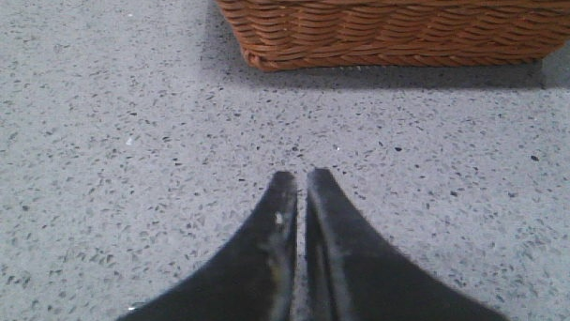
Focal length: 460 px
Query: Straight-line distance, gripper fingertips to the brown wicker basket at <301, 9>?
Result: approximately 0.111 m
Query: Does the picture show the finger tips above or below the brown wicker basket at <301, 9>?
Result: below
